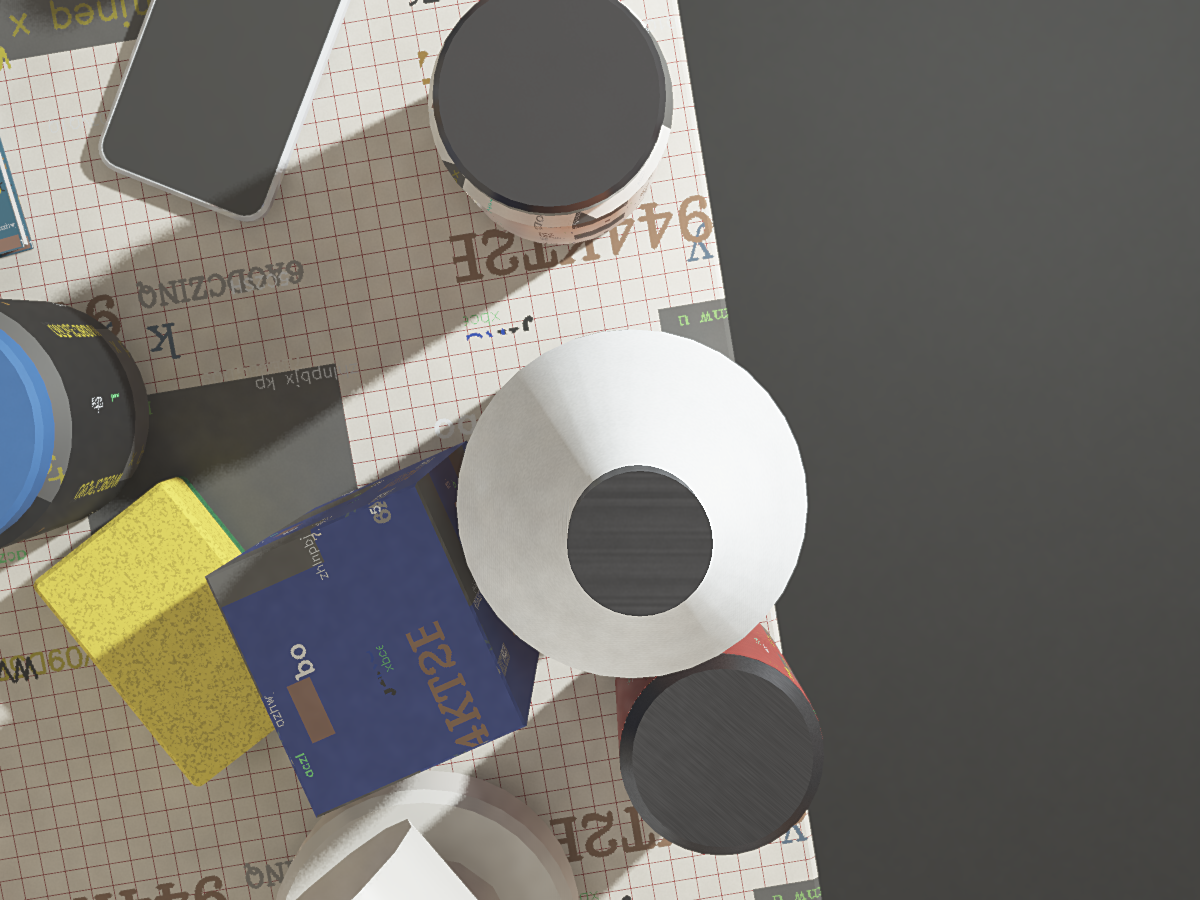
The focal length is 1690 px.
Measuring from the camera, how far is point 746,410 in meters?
0.410

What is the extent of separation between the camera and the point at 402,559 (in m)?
0.472

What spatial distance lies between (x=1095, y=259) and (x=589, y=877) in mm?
997

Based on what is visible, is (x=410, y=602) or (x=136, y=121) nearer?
(x=410, y=602)

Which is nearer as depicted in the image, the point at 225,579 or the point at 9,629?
the point at 225,579

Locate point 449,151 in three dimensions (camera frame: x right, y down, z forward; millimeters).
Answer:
(-46, -92, 521)

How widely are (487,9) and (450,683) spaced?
204 millimetres

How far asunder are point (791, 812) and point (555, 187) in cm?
21.2

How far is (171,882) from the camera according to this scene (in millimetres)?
669

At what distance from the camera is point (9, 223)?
0.640m

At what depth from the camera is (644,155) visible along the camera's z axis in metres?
0.520

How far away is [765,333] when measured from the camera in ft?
4.925

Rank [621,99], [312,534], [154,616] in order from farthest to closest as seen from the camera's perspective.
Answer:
[154,616] → [621,99] → [312,534]

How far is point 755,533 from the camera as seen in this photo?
397 millimetres

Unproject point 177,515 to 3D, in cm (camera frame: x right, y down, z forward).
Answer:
(-15.7, 2.4, 62.8)

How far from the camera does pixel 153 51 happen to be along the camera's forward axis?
63.9 centimetres

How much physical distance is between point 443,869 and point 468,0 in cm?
32.1
